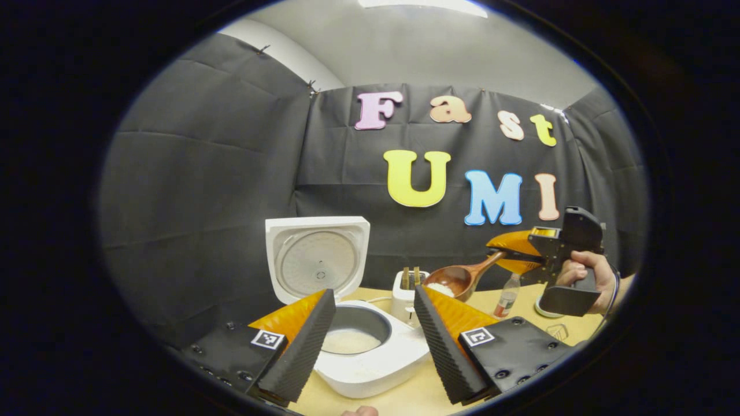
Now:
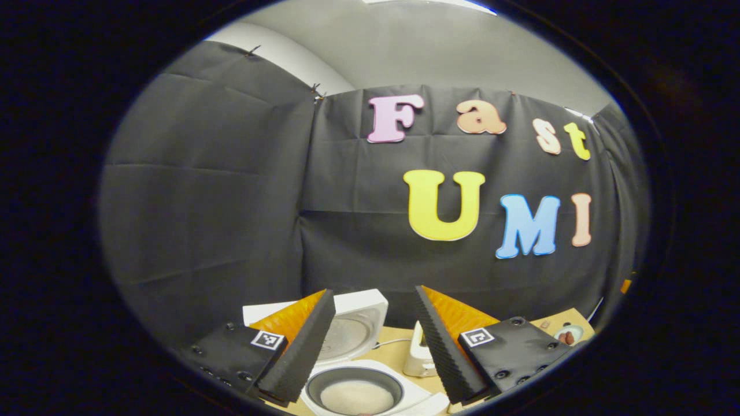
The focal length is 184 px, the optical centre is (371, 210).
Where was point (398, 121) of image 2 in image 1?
[380, 112]
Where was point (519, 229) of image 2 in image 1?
[484, 200]
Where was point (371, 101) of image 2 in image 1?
[359, 97]
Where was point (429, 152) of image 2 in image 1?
[405, 137]
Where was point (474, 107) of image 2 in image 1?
[445, 101]
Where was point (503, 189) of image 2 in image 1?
[467, 166]
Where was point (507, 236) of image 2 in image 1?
[473, 205]
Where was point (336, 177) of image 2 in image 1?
[327, 157]
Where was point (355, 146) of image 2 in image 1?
[344, 132]
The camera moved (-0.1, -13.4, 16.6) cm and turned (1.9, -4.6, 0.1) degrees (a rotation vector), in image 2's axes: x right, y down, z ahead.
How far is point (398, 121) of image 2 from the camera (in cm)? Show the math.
Same point in image 1: (380, 112)
Lens distortion: too large to triangulate
Depth by eye: about 83.3 cm
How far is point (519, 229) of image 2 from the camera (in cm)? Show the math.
Same point in image 1: (484, 200)
Lens distortion: too large to triangulate
Depth by eye: about 62.0 cm
